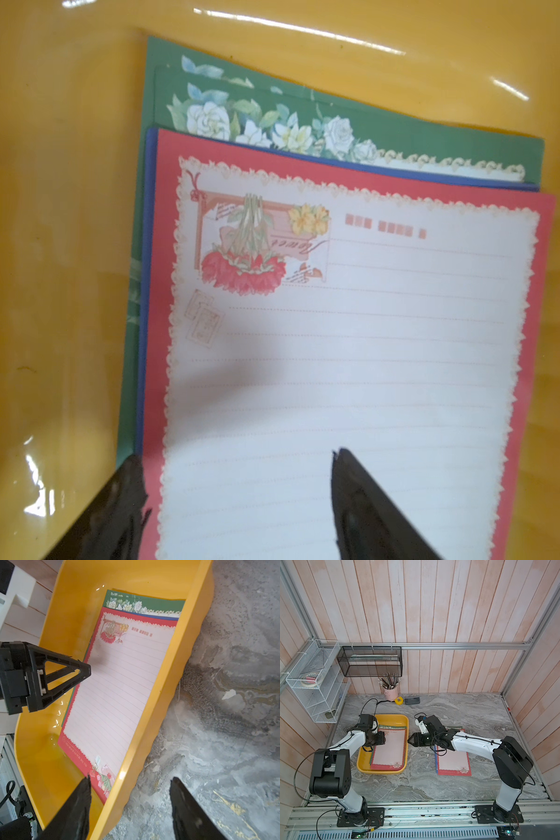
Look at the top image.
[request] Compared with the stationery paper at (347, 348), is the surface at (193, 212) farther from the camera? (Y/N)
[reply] N
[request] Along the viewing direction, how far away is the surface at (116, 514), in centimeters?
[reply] 6.5 cm
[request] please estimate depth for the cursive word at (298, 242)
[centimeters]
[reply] 12.0 cm
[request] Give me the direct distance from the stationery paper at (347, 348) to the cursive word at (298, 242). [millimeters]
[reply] 44 mm
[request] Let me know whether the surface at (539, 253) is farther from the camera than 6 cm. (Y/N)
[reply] Y
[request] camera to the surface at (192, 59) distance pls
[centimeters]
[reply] 10.2 cm
